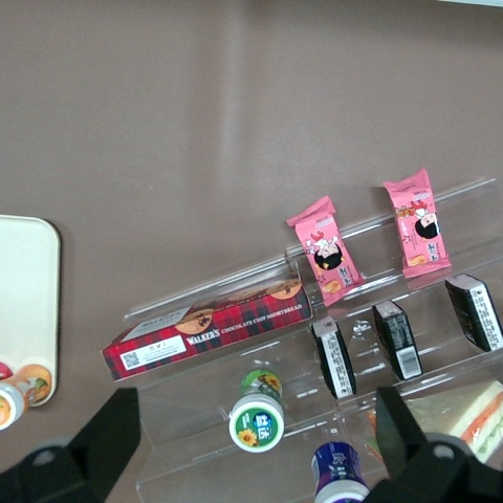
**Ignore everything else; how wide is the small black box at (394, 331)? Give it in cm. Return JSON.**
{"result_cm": 3.2}

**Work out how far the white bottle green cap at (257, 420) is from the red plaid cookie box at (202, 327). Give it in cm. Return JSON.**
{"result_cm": 11.7}

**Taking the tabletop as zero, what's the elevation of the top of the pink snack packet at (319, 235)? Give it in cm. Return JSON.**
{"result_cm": 6.6}

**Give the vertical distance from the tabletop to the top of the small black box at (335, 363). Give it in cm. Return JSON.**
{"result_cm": 14.1}

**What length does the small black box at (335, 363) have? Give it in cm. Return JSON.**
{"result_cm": 8.8}

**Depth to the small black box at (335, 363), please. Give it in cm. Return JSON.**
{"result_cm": 42.4}

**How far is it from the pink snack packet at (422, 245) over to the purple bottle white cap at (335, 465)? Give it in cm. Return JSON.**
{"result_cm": 26.4}

